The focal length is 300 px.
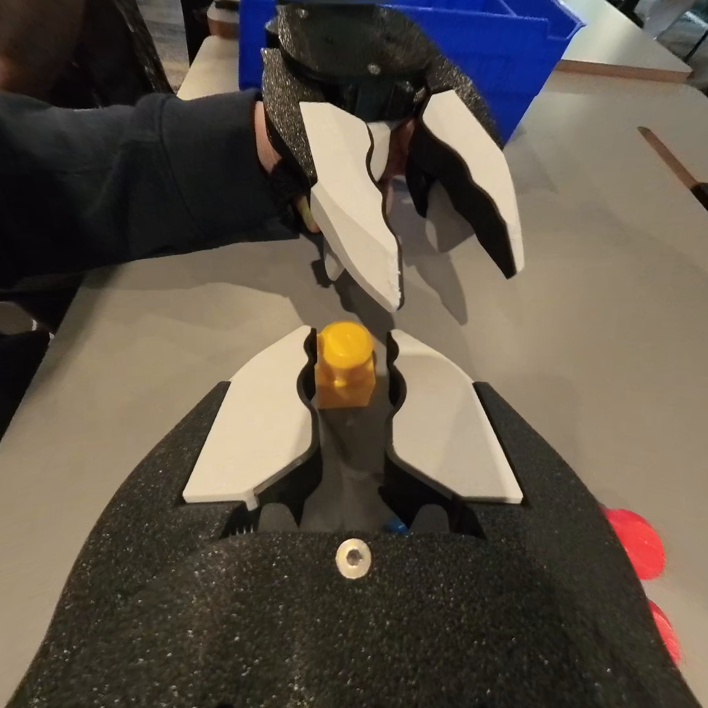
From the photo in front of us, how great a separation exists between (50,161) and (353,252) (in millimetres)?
209

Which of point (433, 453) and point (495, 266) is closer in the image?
point (433, 453)

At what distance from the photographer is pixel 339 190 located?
0.373 ft

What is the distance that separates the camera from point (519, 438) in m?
0.074

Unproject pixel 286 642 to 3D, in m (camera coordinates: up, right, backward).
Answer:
(-0.039, -0.009, -0.040)

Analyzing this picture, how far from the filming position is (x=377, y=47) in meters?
0.134

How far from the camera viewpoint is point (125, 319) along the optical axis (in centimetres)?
20.0

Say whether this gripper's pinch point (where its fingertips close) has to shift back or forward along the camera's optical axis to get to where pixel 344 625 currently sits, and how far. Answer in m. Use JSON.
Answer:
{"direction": "back", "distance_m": 0.101}

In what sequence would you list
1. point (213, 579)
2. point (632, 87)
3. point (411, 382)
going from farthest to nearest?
1. point (632, 87)
2. point (411, 382)
3. point (213, 579)

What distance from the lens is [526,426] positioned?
3.05 inches

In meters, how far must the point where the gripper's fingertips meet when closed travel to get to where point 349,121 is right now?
0.089

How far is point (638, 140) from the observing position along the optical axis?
381mm

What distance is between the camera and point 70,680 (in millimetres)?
38

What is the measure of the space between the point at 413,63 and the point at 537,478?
17.5 centimetres

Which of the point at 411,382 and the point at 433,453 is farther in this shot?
the point at 411,382

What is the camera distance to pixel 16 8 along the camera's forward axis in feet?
1.365

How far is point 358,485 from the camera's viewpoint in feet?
0.544

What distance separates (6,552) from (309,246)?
0.808 feet

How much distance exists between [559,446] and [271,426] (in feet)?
0.624

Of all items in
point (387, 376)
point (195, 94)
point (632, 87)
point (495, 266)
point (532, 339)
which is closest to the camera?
point (387, 376)

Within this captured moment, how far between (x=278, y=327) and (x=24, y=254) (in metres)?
0.177

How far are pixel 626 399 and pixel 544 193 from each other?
226mm

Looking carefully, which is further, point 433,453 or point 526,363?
point 526,363

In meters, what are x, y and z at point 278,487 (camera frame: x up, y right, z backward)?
(-0.029, -0.016, -0.065)

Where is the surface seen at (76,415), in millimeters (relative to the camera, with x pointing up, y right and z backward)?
(-35, -159, -169)

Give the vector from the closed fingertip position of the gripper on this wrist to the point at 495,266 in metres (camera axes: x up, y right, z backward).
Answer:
(0.065, 0.122, -0.112)

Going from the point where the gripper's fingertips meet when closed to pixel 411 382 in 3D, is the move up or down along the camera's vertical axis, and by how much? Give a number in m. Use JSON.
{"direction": "down", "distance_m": 0.019}
